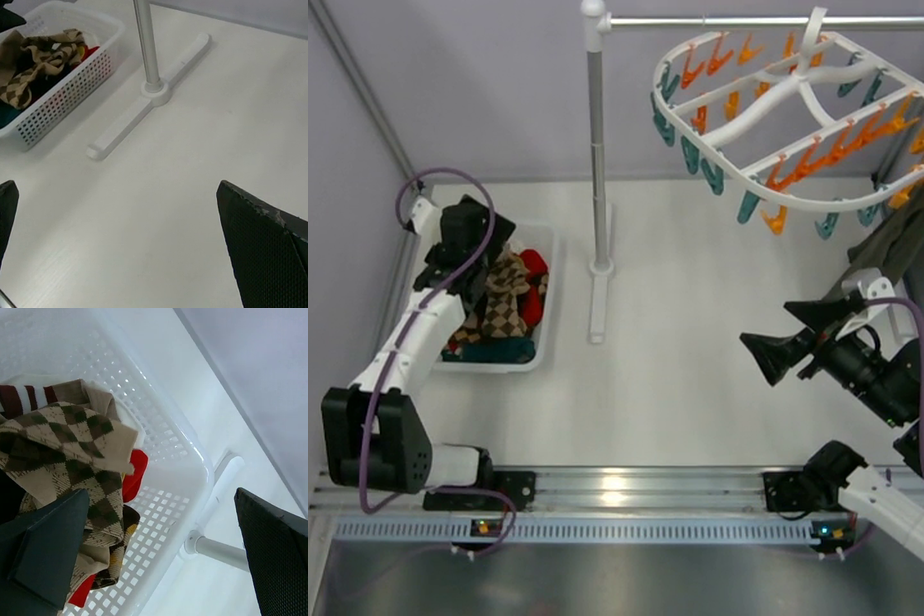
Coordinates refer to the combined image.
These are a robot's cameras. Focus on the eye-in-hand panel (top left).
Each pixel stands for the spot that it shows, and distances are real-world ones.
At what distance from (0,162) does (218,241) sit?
0.419 metres

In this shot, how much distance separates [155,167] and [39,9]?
0.456 m

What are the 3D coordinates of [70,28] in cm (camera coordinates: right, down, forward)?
(-19.7, -29.5, 73.5)

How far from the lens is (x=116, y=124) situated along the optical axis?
23.18 inches

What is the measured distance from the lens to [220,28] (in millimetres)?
740

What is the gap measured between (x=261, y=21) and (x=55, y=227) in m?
0.616

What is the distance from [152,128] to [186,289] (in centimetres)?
28.0

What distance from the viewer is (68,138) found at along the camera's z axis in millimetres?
610

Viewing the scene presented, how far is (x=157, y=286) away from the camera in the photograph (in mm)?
437

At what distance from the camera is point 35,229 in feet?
1.665

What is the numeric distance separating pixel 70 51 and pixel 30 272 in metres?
0.413

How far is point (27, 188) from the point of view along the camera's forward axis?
21.90 inches

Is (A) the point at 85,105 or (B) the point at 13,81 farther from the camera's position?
(A) the point at 85,105

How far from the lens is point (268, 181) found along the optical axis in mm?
506

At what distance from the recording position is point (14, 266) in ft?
1.563

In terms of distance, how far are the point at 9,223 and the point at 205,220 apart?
37.8cm

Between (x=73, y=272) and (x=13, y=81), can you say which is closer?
(x=73, y=272)

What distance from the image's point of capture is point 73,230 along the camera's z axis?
1.638 ft

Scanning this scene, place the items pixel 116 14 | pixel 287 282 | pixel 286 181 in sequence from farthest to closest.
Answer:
pixel 116 14 > pixel 286 181 > pixel 287 282

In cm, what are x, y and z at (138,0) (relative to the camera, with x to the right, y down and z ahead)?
(-2.2, -22.3, 46.1)

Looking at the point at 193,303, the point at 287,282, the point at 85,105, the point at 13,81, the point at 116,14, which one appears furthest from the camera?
the point at 116,14

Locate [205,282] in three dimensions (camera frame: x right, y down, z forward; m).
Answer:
(0.066, 0.167, 0.433)

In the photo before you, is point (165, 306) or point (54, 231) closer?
point (165, 306)
